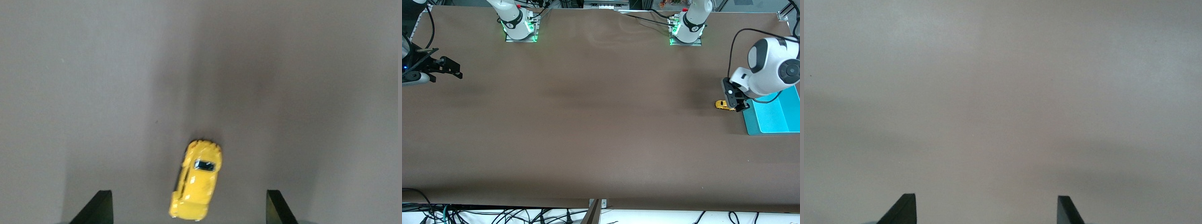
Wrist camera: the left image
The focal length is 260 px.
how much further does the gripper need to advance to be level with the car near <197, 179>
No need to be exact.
0.14m in the pointing direction.
